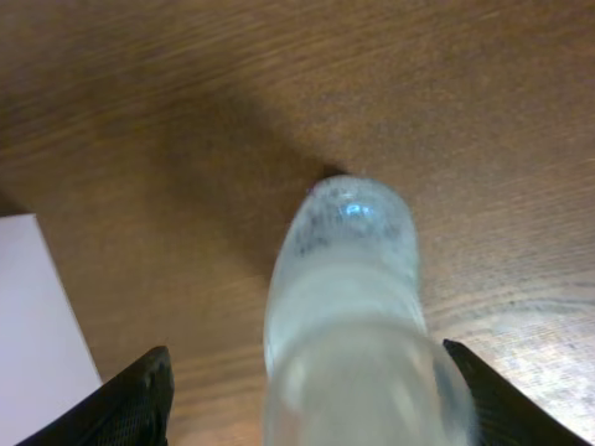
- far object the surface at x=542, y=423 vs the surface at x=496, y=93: the surface at x=496, y=93
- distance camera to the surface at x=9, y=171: 22.6 centimeters
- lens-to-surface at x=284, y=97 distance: 21.8 centimeters
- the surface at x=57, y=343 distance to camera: 21.6 centimeters
